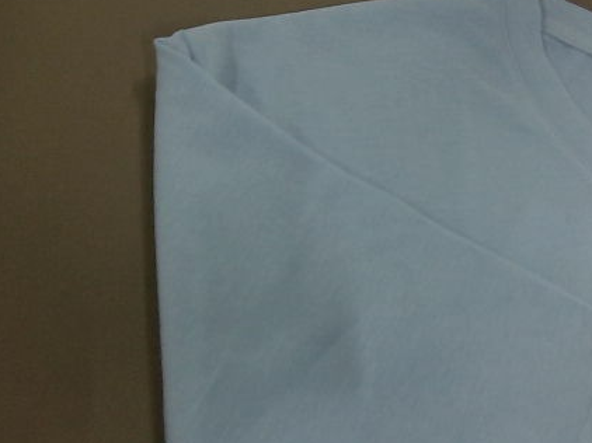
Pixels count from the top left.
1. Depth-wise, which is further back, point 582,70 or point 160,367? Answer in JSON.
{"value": "point 582,70"}
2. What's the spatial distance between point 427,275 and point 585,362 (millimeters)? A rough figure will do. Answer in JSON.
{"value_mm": 66}
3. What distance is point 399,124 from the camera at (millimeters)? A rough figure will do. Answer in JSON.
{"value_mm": 260}
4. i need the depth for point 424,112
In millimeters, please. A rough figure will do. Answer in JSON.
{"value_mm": 263}
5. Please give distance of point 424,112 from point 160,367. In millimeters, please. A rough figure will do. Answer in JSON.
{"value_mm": 141}
